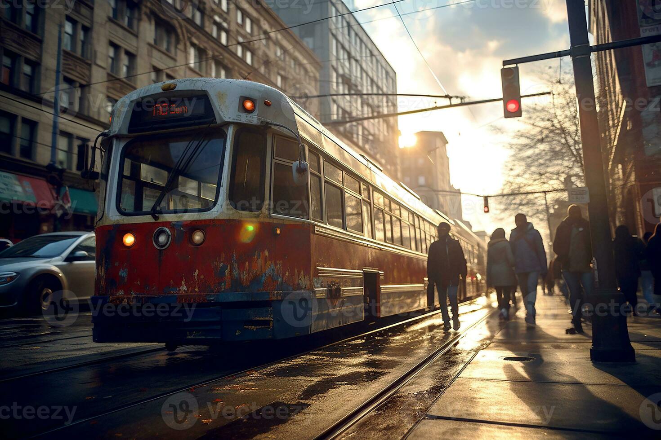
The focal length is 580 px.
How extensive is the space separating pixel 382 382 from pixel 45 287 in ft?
29.2

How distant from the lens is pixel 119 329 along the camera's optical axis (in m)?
5.99

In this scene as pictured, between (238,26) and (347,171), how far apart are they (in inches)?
1366

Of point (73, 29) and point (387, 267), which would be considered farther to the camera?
point (73, 29)

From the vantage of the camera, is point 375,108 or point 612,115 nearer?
point 612,115

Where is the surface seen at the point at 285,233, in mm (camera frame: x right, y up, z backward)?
(-504, -150, -6535)

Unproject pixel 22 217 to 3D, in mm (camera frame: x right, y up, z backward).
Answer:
(-12617, 83, -23734)

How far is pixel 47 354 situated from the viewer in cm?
707

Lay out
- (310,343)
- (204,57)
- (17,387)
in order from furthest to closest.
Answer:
1. (204,57)
2. (310,343)
3. (17,387)

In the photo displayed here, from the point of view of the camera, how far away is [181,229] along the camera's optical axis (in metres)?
6.06

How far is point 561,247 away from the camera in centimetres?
899

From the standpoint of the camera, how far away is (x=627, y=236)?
10.5m

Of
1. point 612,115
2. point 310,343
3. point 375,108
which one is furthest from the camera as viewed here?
point 375,108

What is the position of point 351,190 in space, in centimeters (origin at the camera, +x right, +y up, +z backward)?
(33, 47, -917)

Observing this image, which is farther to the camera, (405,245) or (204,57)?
(204,57)

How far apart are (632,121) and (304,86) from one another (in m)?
32.6

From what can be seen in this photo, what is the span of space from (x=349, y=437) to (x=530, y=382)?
2.17 metres

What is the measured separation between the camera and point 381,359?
659cm

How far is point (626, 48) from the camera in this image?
22797 millimetres

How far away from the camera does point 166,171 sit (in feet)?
20.9

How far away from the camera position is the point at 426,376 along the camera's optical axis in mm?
5414

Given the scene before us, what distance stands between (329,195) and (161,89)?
2651mm

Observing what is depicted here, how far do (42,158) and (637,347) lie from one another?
24.2 metres
